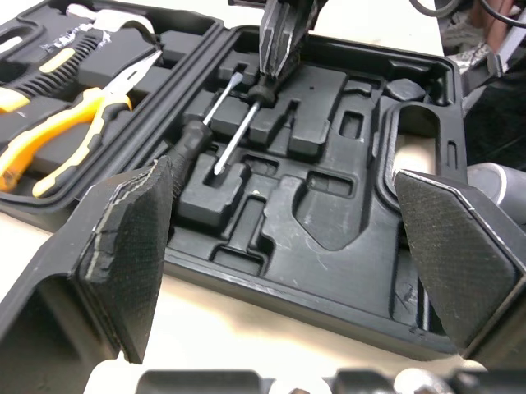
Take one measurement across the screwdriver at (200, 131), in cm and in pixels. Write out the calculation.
Physical span ≈ 1.6 cm
Endpoints: (187, 125), (210, 137)
Span in the image = √((210 - 187)² + (137 - 125)²) = 26 px
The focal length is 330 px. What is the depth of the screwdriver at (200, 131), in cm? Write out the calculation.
Depth = focal length · physical span / span in the image = 330 · 1.6 / 26 = 20.3 cm
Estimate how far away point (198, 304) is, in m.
0.170
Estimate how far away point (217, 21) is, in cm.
28.4
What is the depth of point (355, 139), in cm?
22.6
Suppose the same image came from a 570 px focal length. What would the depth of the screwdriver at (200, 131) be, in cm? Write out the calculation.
Depth = focal length · physical span / span in the image = 570 · 1.6 / 26 = 35.1 cm
